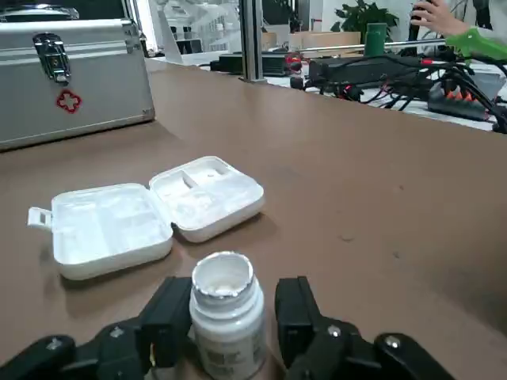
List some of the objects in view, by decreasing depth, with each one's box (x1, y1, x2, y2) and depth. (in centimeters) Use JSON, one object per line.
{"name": "green potted plant", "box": [331, 0, 398, 43], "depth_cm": 293.3}
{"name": "cardboard box", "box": [261, 32, 277, 51], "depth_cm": 170.8}
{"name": "cardboard box", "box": [289, 32, 360, 58], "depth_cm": 135.4}
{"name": "black electronic device", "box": [210, 51, 292, 76], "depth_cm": 90.8}
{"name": "green cup", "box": [364, 23, 387, 56], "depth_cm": 86.6}
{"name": "black electronic device", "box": [290, 77, 305, 90], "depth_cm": 76.3}
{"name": "black electronic device", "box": [309, 55, 421, 89], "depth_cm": 68.7}
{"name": "black electronic device", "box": [335, 85, 364, 102], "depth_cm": 61.8}
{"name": "black electronic device", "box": [428, 72, 505, 121], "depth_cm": 51.2}
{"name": "white plastic pill box", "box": [28, 157, 265, 279], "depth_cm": 22.6}
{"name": "white pill bottle", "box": [189, 252, 266, 380], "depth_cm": 12.3}

